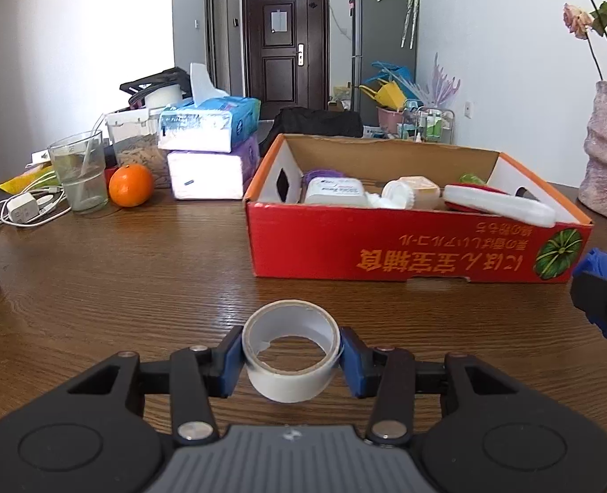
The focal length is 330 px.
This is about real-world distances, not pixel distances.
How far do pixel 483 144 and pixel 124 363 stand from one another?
1.724m

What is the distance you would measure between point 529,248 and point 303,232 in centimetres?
19.7

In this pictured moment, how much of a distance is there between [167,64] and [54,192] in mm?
2224

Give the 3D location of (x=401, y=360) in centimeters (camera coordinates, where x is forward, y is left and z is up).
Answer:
(9.3, -3.0, -3.4)

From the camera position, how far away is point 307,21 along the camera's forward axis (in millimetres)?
3646

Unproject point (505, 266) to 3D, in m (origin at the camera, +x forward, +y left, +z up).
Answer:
(0.253, -0.178, -0.017)

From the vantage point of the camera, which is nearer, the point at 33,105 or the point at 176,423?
the point at 176,423

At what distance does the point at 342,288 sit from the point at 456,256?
0.320 feet

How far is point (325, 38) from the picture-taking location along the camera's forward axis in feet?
12.312

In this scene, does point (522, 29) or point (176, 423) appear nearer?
point (176, 423)

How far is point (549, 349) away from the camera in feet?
0.639

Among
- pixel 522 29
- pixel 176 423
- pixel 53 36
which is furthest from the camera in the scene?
pixel 53 36

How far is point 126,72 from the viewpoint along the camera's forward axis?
7.047 ft

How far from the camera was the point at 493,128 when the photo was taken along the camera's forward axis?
4.277 ft

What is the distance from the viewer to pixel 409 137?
201.1cm

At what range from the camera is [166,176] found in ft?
1.441

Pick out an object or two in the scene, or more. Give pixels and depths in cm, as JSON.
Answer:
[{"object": "red box", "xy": [407, 250], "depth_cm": 24.8}, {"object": "tape roll", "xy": [291, 356], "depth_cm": 20.6}, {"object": "desk", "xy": [117, 276], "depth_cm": 27.3}]

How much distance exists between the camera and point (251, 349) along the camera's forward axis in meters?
0.137
